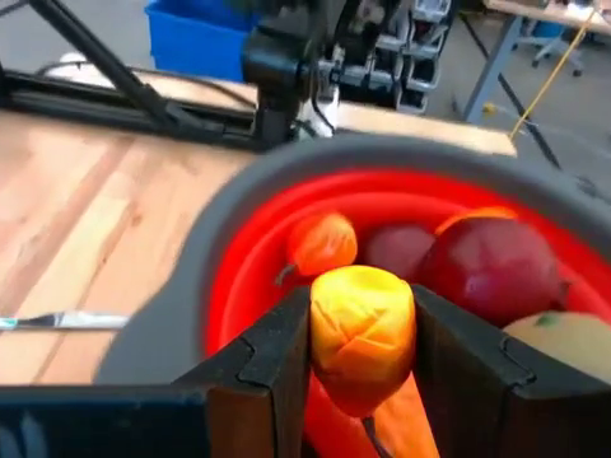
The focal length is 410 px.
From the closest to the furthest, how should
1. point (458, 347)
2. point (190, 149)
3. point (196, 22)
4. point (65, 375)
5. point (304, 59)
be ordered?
point (458, 347), point (65, 375), point (304, 59), point (190, 149), point (196, 22)

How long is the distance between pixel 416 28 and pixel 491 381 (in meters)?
2.137

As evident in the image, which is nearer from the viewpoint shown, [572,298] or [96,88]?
[572,298]

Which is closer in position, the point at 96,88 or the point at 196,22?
the point at 96,88

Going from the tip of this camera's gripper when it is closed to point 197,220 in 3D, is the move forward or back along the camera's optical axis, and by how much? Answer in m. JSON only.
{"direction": "forward", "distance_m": 0.040}

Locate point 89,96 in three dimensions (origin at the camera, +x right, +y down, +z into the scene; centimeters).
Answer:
(-28.8, -17.8, 55.3)

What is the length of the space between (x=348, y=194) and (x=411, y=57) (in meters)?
2.121

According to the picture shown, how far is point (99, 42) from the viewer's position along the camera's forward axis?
1.547ft

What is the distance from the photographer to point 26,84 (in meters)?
0.549

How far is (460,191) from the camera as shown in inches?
8.28

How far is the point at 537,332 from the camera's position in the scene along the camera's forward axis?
125 mm

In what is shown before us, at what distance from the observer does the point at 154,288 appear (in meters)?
0.377

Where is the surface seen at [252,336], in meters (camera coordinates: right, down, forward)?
(-0.009, 0.019, 0.074)

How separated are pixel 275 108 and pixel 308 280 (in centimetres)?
36.5

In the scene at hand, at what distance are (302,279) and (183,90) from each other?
0.533m

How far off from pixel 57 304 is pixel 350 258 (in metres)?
0.294

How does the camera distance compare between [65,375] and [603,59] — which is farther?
[603,59]

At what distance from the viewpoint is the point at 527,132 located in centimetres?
260.5

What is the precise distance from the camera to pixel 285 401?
0.067 metres

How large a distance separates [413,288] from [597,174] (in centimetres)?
284.9

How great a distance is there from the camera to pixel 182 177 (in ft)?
1.612

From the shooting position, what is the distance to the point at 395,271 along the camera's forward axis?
18.1 centimetres

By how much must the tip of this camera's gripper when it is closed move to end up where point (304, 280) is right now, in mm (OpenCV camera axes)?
(-14, 3, 69)

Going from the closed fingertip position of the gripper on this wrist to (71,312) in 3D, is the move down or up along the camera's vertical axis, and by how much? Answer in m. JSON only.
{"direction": "down", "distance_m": 0.051}

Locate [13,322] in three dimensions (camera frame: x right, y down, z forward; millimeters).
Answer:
(-235, 75, 333)

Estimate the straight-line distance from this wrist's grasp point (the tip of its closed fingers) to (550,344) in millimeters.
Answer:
63

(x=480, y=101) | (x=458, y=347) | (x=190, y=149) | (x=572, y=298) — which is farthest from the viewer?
(x=480, y=101)
